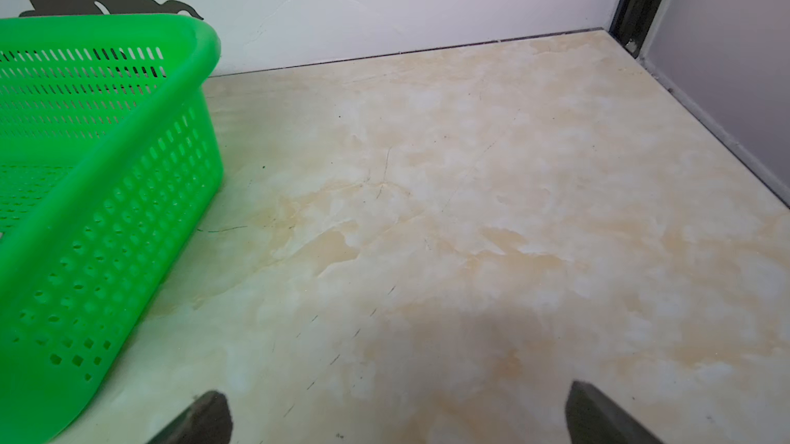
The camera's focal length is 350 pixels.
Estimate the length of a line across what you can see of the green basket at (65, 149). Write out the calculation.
Actual size ≈ 24.6 cm
Edge pixels: (66, 17), (66, 425)
Apparent size = 425 - 17 = 408 px
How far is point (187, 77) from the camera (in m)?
0.202
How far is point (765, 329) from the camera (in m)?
0.175
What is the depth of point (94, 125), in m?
0.284
